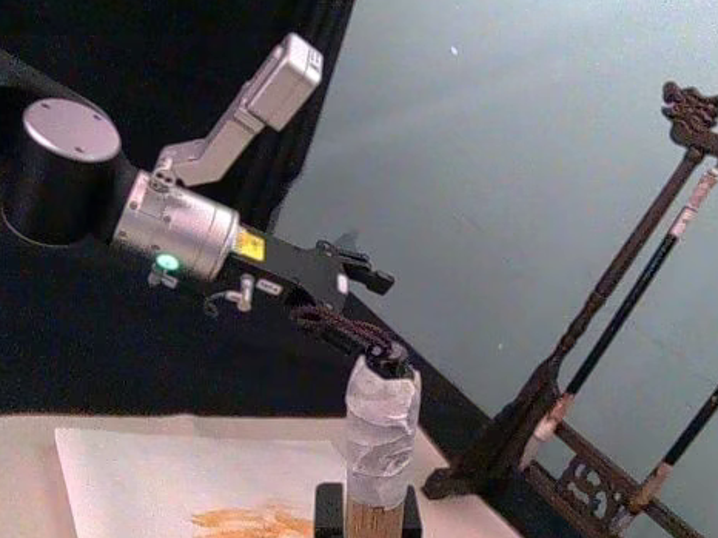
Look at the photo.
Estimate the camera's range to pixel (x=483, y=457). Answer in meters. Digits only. 0.503
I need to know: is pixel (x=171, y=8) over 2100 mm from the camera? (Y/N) N
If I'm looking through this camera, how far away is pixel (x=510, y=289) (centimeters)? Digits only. 73.0
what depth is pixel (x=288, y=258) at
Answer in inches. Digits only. 18.2
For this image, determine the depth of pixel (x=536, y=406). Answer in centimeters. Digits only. 49.0
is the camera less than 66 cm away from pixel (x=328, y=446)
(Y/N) Y
